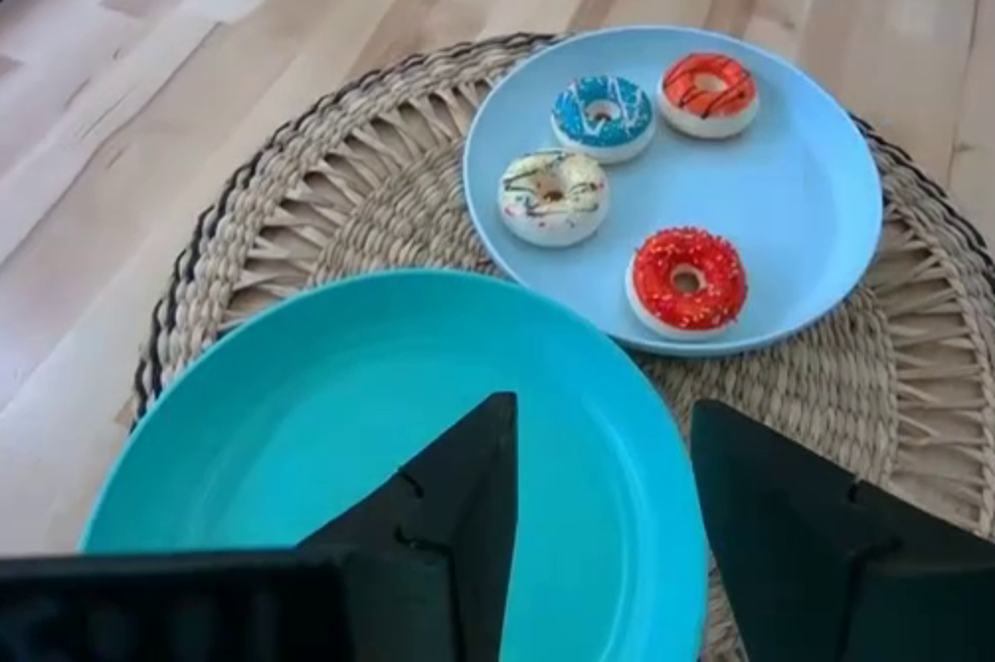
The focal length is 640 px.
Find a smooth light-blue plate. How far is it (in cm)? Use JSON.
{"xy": [808, 188], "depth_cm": 30.9}
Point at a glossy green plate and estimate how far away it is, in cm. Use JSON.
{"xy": [315, 425], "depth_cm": 24.5}
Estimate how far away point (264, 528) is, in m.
0.226
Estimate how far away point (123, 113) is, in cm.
33.3
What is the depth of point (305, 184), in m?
0.309
